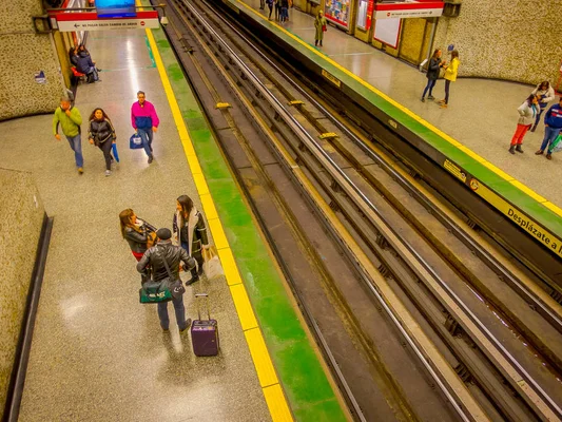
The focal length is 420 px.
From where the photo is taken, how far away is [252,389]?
166 inches

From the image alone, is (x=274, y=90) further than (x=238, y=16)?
No

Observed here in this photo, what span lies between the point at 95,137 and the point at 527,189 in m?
7.60

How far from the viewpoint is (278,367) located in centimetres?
446

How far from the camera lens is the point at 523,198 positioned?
278 inches

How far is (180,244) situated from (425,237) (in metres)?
4.06

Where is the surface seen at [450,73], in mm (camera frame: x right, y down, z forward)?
(4115, -3334, 10150)

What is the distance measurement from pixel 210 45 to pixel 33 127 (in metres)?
9.37

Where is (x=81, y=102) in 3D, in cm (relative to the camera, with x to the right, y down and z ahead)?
(-512, -278, 1096)

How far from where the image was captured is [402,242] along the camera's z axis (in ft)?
21.9

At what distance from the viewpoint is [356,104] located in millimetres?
11369

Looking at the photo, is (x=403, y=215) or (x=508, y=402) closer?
(x=508, y=402)

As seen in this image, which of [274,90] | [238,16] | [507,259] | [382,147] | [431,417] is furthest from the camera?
[238,16]

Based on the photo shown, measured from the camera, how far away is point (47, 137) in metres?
9.21

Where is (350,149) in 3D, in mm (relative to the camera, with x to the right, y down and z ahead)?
(1595, -1412, 9636)

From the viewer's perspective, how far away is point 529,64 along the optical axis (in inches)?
471

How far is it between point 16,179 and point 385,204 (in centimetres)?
584

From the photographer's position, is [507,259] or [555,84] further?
[555,84]

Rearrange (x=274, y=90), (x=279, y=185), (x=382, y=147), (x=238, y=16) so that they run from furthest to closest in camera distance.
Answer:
(x=238, y=16) > (x=274, y=90) > (x=382, y=147) > (x=279, y=185)

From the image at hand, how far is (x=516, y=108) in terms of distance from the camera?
35.3 feet

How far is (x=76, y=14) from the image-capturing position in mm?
9037

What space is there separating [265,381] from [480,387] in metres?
2.47

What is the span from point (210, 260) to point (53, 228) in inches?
118
